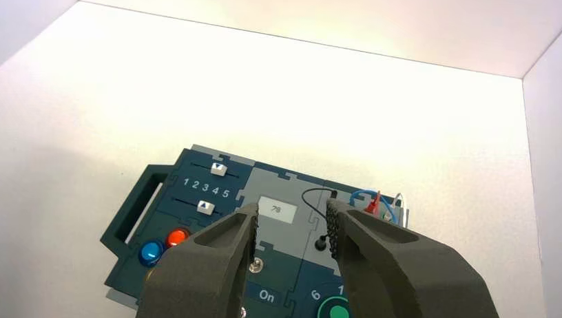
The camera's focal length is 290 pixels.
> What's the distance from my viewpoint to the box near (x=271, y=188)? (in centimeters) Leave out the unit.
38.4
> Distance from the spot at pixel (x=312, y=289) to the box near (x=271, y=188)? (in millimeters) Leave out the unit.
132
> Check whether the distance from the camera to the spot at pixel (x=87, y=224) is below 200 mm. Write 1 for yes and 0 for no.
0
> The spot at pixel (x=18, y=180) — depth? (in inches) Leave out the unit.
20.0
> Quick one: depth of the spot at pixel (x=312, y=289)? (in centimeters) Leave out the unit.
31.7
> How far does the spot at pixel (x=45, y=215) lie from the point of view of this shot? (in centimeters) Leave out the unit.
47.2
